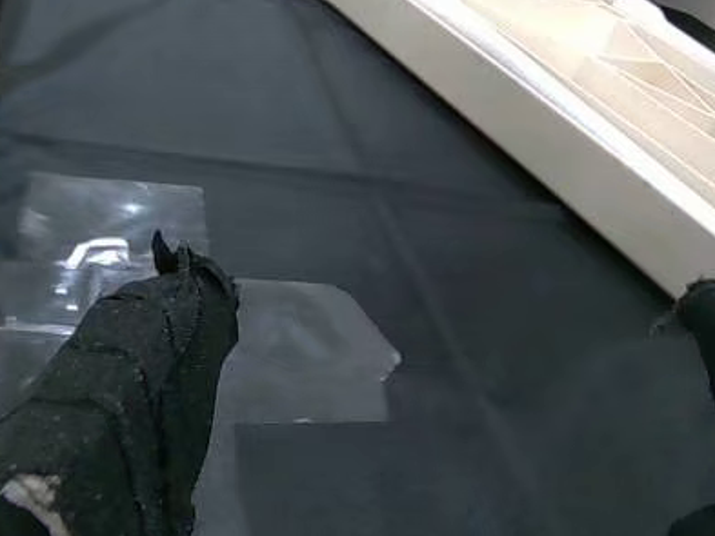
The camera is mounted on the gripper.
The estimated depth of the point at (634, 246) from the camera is 13.0 in.
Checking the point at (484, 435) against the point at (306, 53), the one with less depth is the point at (484, 435).
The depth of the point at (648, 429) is 10.0 in.
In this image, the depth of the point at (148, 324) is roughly 3.2 in.
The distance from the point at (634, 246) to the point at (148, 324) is 11.5 in.
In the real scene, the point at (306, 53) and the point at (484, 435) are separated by 10.3 in, point to point.
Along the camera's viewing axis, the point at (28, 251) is 9.1 in out.
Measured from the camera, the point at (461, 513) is 8.1 in away.
